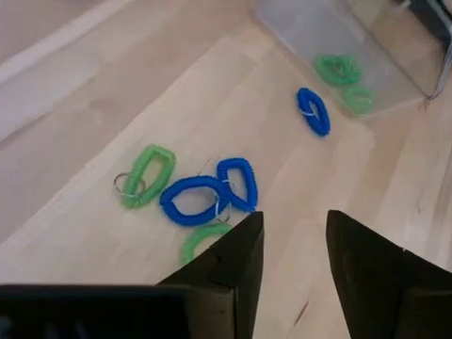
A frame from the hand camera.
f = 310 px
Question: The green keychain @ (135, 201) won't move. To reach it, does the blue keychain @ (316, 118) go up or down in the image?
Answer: Down.

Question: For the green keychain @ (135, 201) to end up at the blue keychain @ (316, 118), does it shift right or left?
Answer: Right.

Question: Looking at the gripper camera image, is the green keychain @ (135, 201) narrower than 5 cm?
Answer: Yes.

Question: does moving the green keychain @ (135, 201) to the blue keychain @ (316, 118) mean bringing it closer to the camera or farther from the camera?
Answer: Farther.

